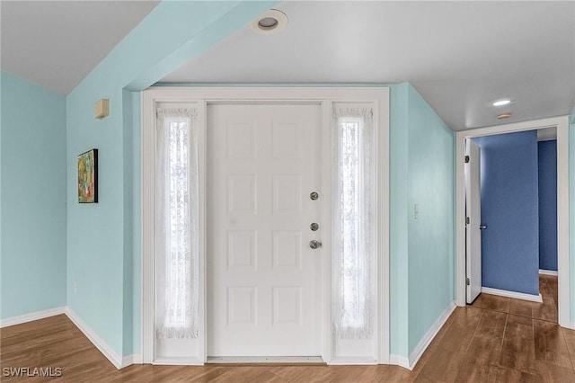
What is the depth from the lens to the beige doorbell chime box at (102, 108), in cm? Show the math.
Edges: (102, 98), (101, 119)
Actual size parallel to the image plane ~ 16.7 cm
Size in pixels = sqrt((102 - 101)**2 + (119 - 98)**2) = 21 px
Focal length ~ 310 px
Depth = focal length * actual size / size in pixels = 310 * 16.7 / 21 = 246.5 cm
